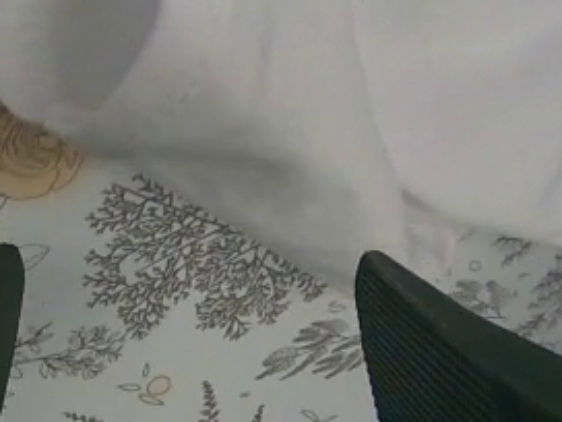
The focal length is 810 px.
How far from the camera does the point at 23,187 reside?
17.7cm

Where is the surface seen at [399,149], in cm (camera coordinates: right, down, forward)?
(2.8, -1.5, 19.9)

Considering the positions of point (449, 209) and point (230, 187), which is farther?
point (449, 209)

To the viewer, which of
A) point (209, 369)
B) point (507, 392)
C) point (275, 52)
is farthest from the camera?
point (209, 369)

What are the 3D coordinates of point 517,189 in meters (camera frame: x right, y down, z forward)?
(0.061, -0.006, 0.219)

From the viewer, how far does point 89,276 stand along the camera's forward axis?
20.0 centimetres

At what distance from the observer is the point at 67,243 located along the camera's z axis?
0.19 meters

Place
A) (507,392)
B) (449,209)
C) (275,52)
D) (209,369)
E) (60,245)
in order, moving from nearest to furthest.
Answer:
1. (507,392)
2. (275,52)
3. (60,245)
4. (449,209)
5. (209,369)

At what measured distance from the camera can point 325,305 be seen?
10.06 inches

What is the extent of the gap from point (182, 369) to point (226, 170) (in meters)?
0.09

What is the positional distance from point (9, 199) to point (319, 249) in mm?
71

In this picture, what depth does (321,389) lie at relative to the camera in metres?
0.28

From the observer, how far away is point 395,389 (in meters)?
0.12

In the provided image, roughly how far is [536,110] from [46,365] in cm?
14.3

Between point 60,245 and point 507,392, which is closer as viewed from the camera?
point 507,392

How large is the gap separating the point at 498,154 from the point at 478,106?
0.52 inches

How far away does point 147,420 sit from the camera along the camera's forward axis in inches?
9.42

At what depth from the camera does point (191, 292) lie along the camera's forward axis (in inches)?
8.75

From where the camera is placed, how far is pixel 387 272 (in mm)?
133

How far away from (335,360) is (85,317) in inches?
3.85

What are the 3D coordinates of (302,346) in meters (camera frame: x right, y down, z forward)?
(0.006, 0.042, 0.260)

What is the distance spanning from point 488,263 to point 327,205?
13.1 centimetres

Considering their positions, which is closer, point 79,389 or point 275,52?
point 275,52
